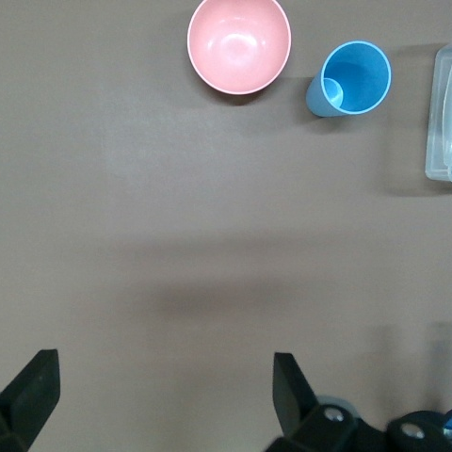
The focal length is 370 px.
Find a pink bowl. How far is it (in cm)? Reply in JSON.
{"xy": [238, 38], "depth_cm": 50.5}
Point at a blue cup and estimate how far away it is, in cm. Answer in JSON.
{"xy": [351, 85], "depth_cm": 49.8}
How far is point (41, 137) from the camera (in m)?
0.539
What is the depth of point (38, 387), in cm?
12.9
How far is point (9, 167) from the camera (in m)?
0.545
